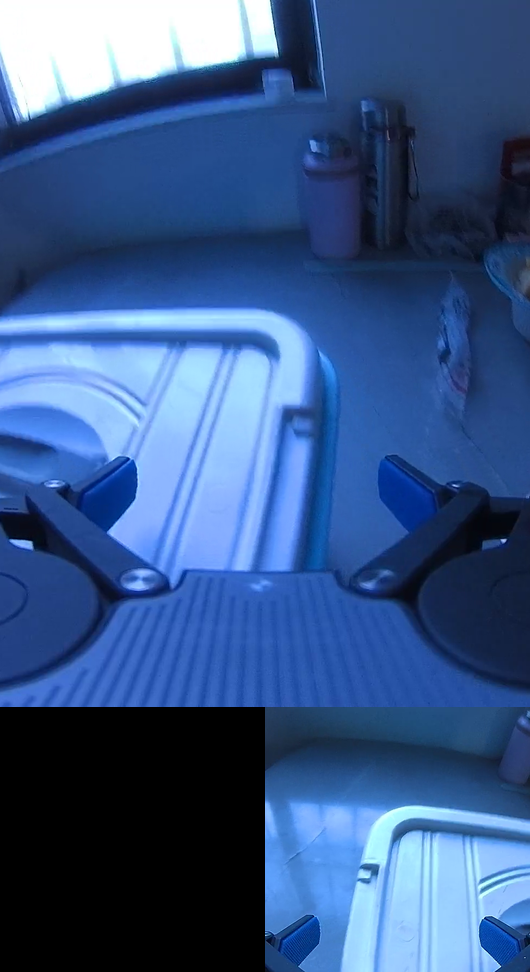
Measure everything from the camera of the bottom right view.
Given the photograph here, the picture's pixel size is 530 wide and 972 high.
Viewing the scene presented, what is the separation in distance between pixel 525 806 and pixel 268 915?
54.9 cm

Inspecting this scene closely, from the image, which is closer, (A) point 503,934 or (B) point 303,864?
(A) point 503,934

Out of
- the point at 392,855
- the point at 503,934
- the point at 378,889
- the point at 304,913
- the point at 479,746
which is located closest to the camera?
the point at 503,934

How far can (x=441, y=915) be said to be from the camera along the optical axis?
0.180m

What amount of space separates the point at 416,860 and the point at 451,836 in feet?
0.138

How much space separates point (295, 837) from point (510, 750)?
0.497m

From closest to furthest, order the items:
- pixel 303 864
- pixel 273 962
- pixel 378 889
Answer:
pixel 273 962 < pixel 378 889 < pixel 303 864

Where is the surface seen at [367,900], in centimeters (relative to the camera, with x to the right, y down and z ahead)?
(-2.1, 4.2, 18.3)

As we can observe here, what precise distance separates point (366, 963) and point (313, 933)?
51 mm

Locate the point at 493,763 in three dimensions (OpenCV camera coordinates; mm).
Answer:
(253, -202, 666)

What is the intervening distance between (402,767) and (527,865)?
44.0 centimetres

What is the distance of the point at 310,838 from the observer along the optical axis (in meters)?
0.435

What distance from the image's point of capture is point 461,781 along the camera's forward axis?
588 millimetres

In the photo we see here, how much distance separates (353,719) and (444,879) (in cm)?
55.2

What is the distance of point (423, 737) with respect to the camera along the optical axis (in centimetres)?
65.4

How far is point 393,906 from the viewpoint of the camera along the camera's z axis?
18.2cm

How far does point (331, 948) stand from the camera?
1.039ft

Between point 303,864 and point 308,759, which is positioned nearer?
point 303,864

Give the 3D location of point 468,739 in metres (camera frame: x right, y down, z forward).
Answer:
(0.180, -0.259, 0.647)

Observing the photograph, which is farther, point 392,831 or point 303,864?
point 303,864

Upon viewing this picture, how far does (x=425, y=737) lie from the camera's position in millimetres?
654

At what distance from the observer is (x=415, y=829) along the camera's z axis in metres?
0.230

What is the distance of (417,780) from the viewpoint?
1.880ft
